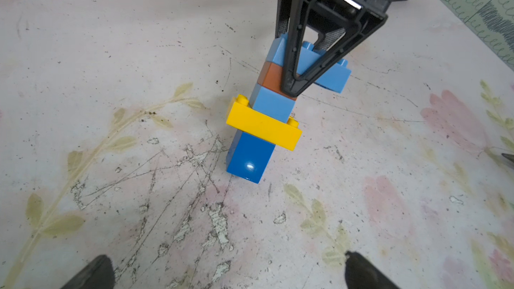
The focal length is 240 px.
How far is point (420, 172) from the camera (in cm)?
29.5
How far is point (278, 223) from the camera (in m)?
0.230
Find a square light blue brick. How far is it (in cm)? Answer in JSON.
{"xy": [269, 103], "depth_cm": 20.1}
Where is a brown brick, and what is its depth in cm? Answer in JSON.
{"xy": [272, 71], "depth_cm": 19.6}
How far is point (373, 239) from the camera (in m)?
0.243
